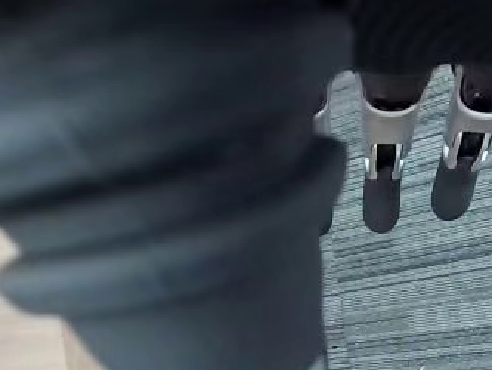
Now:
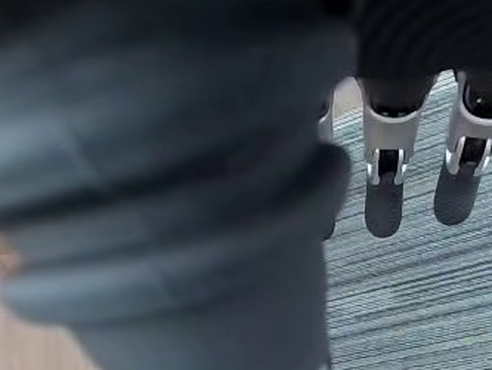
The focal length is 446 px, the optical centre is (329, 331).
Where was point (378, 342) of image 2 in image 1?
hidden
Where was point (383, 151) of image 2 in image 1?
on the gripper
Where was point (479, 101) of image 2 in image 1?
on the gripper
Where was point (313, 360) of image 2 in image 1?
on the gripper
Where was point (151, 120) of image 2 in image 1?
on the gripper
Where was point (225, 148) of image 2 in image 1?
on the gripper
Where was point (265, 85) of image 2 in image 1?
on the gripper
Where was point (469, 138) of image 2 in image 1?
on the gripper
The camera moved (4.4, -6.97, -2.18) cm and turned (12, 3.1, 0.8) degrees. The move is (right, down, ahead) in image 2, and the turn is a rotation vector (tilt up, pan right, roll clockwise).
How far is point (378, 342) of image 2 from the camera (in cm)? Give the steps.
Same point in image 1: hidden, so can't triangulate
Estimated depth: about 62.5 cm
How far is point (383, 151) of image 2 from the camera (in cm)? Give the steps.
Same point in image 1: it moves with the camera, so can't triangulate
Estimated depth: about 15.6 cm
